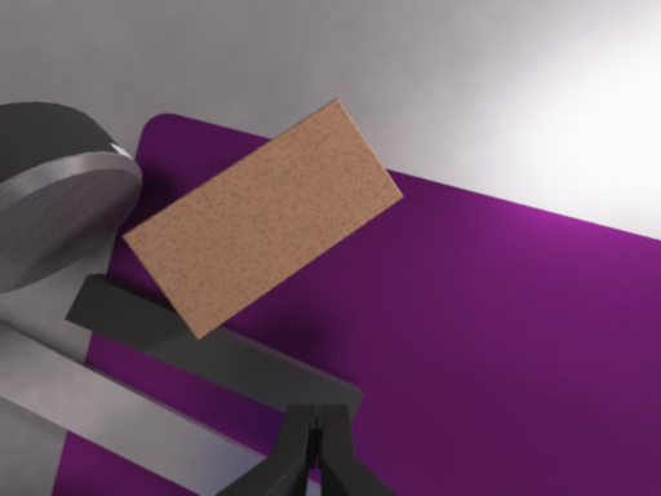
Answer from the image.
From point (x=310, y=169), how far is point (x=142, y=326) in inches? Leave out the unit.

4.7

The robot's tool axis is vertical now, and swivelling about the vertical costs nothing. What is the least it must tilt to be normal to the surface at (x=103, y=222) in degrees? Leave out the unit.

90

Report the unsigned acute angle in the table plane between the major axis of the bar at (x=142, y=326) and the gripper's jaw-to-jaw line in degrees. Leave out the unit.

26

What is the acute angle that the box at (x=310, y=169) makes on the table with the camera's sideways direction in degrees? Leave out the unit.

35

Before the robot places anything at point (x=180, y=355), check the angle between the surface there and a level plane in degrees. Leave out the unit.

0

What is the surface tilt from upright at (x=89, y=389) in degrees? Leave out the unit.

90

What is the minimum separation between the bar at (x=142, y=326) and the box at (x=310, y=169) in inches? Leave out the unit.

0.2

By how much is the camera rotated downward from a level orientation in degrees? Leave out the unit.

83

